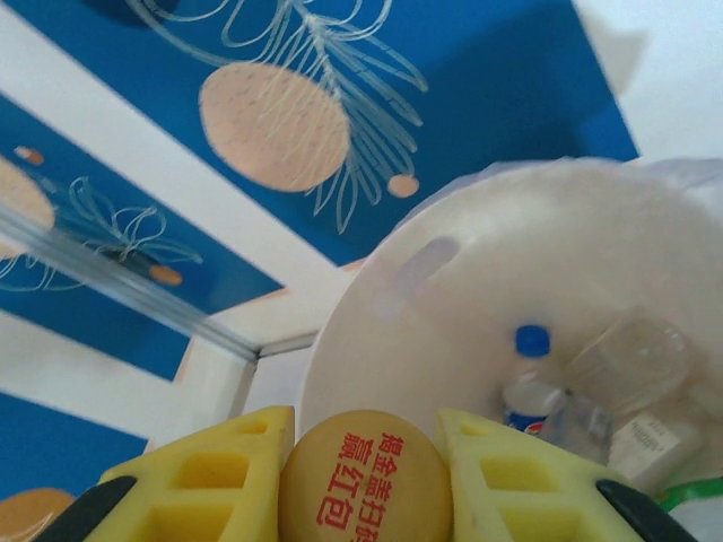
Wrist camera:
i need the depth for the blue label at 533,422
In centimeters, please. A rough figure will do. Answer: It's roughly 40 centimeters from the lens.
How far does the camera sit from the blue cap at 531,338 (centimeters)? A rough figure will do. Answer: Looks like 40 centimeters.
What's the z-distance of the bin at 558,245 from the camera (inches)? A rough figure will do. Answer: Its depth is about 13 inches.
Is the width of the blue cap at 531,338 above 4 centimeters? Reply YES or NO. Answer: NO.
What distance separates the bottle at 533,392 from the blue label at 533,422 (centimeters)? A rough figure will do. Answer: Around 3 centimeters.
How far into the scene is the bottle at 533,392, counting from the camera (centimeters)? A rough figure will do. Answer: Roughly 40 centimeters.
